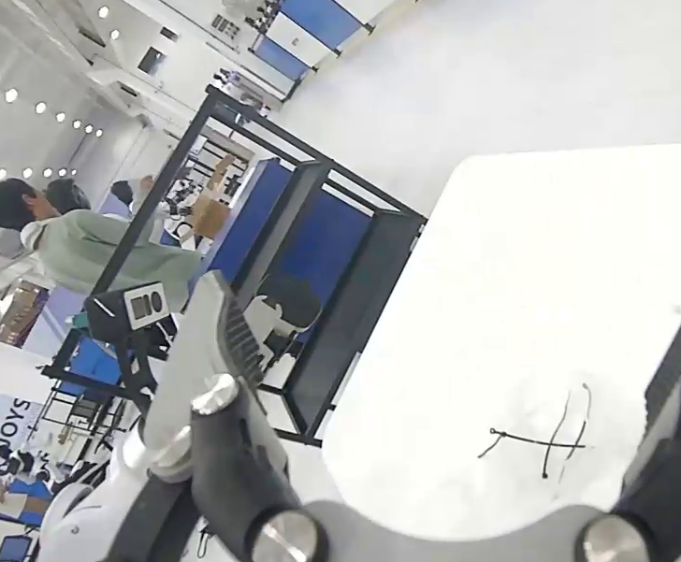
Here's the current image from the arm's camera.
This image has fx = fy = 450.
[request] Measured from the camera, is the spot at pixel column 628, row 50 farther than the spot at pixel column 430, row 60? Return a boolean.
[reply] false
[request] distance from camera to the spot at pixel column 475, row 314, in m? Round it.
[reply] 0.6
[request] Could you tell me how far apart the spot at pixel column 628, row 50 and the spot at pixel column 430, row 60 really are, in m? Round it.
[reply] 2.2
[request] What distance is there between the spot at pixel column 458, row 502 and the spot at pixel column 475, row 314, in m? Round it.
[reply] 0.2
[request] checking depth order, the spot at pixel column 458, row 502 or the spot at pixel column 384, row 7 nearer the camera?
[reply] spot at pixel column 458, row 502
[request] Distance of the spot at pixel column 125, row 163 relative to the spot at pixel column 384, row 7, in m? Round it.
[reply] 4.2
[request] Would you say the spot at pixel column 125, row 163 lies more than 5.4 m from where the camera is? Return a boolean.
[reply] true
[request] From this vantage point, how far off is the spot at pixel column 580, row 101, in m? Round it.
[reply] 1.6
